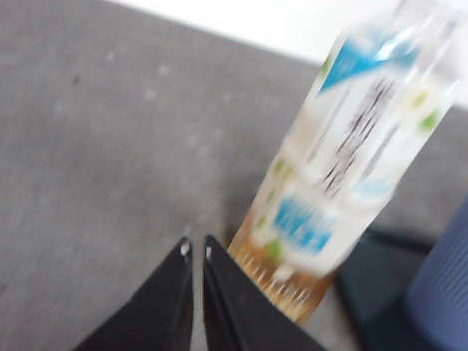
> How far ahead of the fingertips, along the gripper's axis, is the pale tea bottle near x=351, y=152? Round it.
I'd say 4 in.
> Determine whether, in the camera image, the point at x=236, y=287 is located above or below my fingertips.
The point at x=236, y=287 appears below the fingertips in the camera image.
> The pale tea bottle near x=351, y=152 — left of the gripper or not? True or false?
false
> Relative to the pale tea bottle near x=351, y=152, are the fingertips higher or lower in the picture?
The fingertips are lower in the picture.
